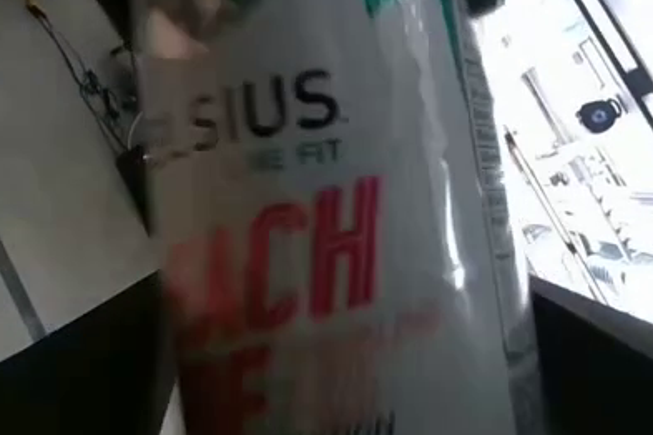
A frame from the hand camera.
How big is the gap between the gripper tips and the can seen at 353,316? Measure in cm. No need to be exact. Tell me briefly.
The gap between the jaw tips and the can seen at 353,316 is about 4 centimetres.
